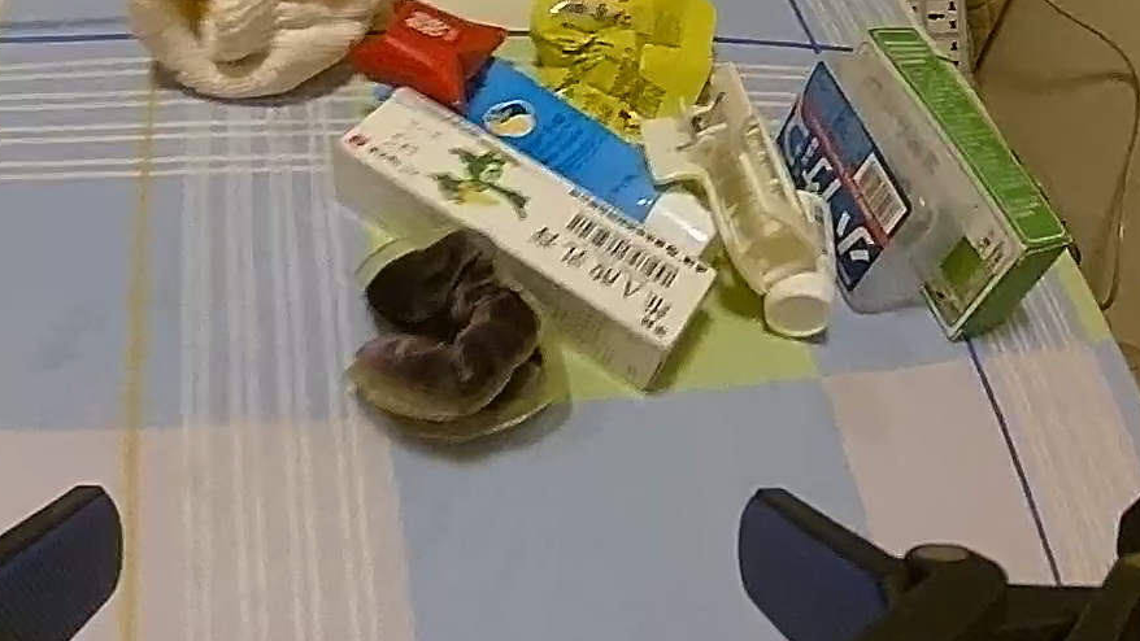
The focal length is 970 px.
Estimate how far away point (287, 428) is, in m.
0.276
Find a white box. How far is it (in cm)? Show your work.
Position in the image: (621, 290)
Endpoints: (348, 132), (684, 333)
Size in the image = sqrt((684 - 348)^2 + (333 - 132)^2) = 392 px
Physical size ≈ 12.5 cm
Distance = focal length * physical size / size in the image = 970 * 12.5 / 392 = 30.9 cm
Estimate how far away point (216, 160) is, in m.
0.335
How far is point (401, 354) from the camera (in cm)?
25.8
